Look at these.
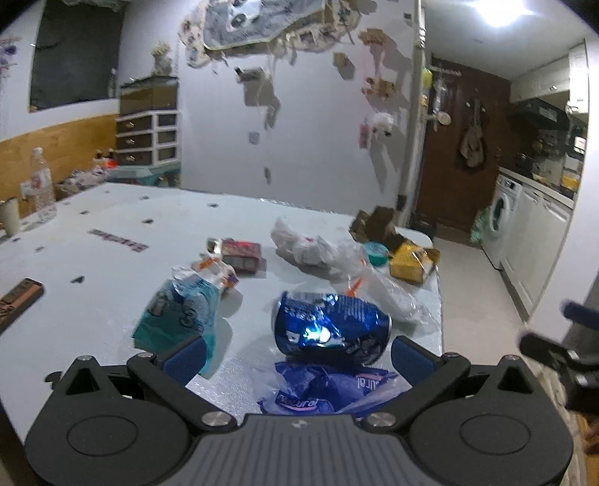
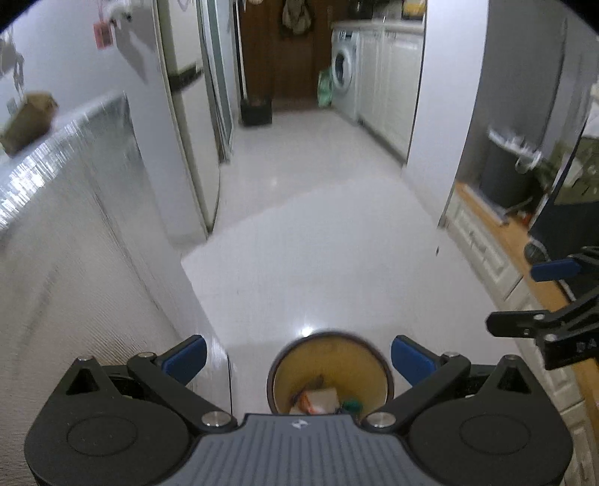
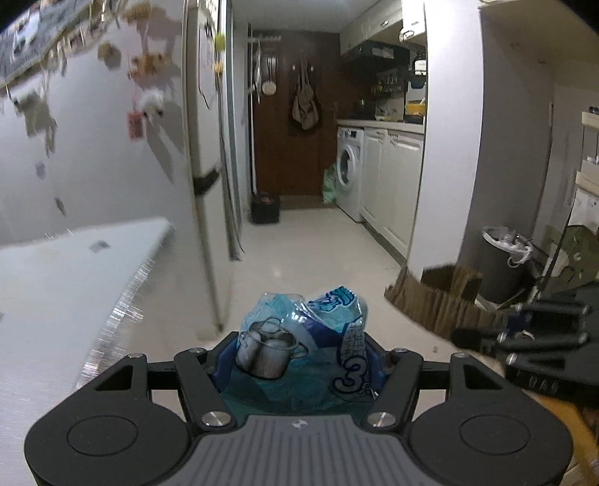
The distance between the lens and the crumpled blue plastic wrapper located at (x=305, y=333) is 118 mm.
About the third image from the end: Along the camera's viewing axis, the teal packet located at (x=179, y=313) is 253 mm out.
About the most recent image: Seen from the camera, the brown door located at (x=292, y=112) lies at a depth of 2529 mm.
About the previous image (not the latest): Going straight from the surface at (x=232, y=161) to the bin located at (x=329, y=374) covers 1459 mm.
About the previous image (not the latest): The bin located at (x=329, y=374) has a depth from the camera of 690 mm.
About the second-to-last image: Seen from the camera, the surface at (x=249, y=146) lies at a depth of 1794 mm.
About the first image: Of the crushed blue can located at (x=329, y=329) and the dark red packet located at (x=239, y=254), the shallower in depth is the crushed blue can.
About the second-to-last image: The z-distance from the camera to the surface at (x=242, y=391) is 738 mm.
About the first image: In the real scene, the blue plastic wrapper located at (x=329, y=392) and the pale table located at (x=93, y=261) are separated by 458 mm, point to point.
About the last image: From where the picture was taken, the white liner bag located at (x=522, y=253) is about 807 mm away.
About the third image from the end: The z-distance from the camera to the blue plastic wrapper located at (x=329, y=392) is 204 mm.
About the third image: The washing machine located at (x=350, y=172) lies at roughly 2284 mm from the camera.
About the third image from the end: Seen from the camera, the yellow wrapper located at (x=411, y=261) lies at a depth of 406 mm.
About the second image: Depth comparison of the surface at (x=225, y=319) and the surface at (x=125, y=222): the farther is the surface at (x=225, y=319).
